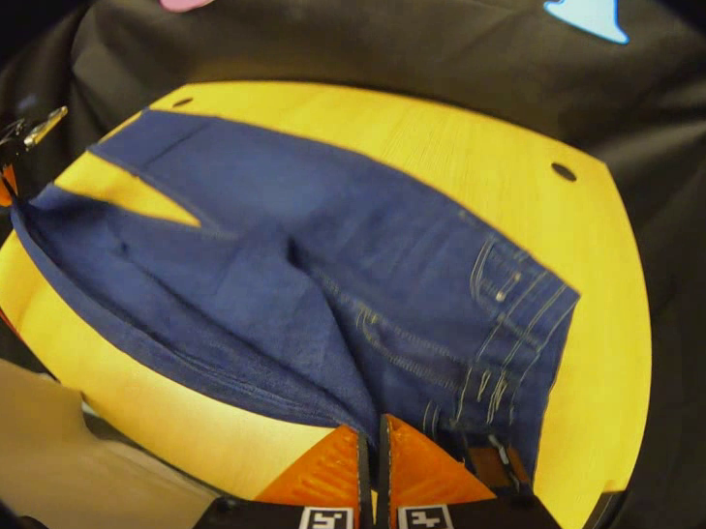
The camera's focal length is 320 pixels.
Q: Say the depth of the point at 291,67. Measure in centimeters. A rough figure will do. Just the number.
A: 57
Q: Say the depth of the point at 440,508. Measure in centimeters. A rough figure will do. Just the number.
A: 6
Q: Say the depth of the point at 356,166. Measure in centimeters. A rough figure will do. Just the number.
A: 38
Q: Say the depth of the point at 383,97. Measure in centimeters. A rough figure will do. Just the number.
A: 57
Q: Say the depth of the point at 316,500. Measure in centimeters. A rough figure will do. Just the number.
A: 7
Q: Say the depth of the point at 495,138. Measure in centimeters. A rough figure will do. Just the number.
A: 51
